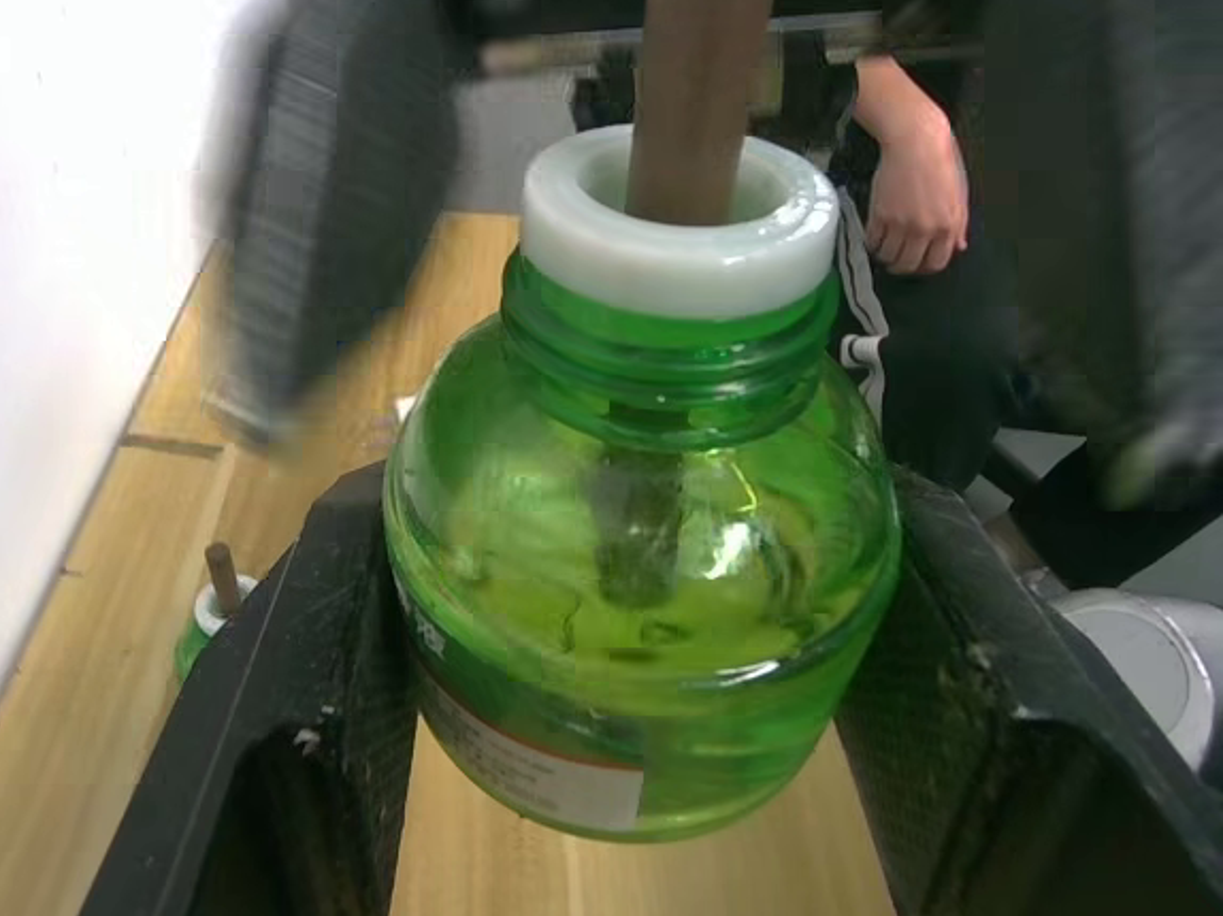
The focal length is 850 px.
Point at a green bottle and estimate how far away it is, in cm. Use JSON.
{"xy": [642, 531], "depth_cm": 6.2}
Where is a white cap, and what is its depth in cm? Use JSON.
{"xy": [757, 265], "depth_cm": 5.4}
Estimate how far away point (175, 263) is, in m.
0.442
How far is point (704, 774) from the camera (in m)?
0.067
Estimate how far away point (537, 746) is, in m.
0.066
